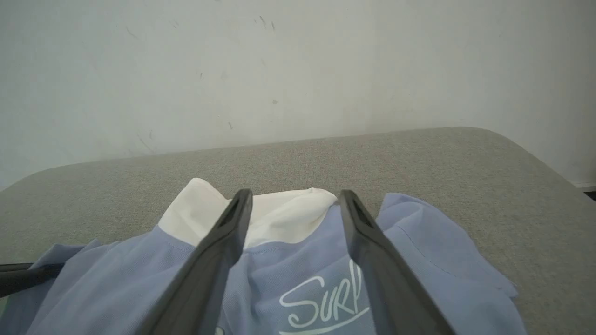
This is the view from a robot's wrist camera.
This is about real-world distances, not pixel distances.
**Estimate the distance that separates pixel (463, 104) and pixel (356, 164). Roughly is fine.**
0.36 metres

**From the viewpoint of this shot, is pixel (463, 104) under 1 metre away? (Y/N)**
Y

**Is pixel (58, 84) at a shallower depth than pixel (126, 16)? (Y/N)**
N

**Please tell me the depth of pixel (294, 232) as seen from the camera. Roughly is fine.**
0.22 metres

**distance from camera to pixel (356, 164)? Roughly is fine.**
0.35 metres

**How far away does pixel (41, 64) sit from the point where this was shot? Roughly is fine.**
0.51 metres

